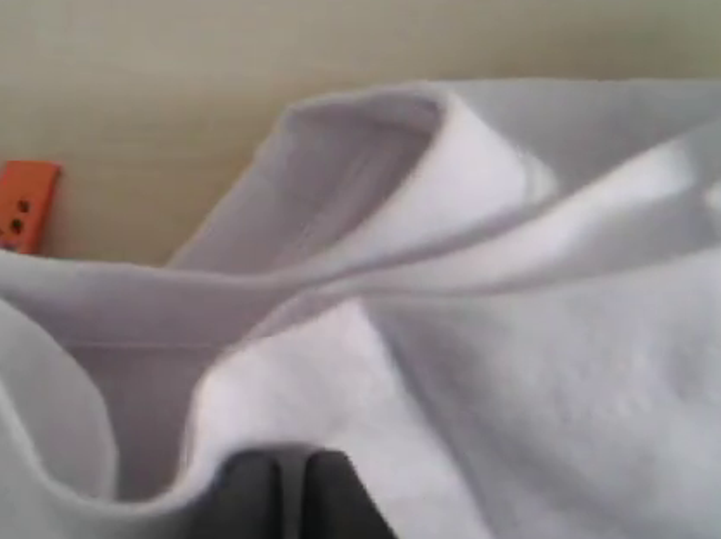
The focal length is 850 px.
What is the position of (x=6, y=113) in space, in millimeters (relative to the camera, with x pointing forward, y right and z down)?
(187, -80, -35)

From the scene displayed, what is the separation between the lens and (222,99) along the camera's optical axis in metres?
0.173

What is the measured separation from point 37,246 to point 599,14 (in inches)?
4.72

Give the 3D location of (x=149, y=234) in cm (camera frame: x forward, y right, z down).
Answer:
(17.5, -4.4, -0.7)

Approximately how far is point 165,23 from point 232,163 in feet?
0.115

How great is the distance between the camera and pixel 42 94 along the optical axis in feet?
0.608

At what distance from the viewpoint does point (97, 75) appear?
0.182m

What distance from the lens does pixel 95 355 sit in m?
0.159

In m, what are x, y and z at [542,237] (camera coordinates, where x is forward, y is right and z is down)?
(0.137, 0.028, -0.005)

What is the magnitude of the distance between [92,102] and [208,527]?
118mm

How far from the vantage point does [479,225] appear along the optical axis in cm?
13.9

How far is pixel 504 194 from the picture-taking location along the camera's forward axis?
14.1 centimetres

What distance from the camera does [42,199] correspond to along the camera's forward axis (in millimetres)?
178

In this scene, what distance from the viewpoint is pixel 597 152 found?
14.7 centimetres

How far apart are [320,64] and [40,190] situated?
6.6cm

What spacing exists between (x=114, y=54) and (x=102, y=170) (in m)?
0.025

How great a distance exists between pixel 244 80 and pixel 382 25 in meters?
0.030

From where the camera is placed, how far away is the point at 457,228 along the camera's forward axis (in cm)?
13.9
